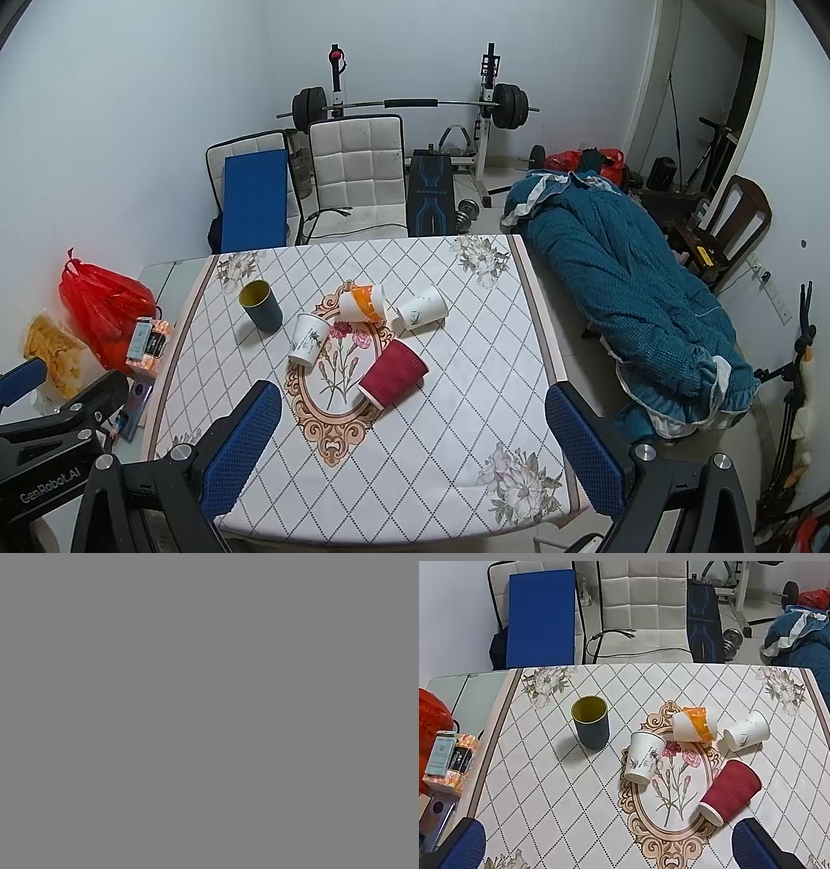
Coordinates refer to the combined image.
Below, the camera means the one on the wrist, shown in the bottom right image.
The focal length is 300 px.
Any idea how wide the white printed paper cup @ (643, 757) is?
5.8 centimetres.
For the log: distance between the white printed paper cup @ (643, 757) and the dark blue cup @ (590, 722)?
12.1 centimetres.
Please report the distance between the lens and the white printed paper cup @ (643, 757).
55.2 centimetres.
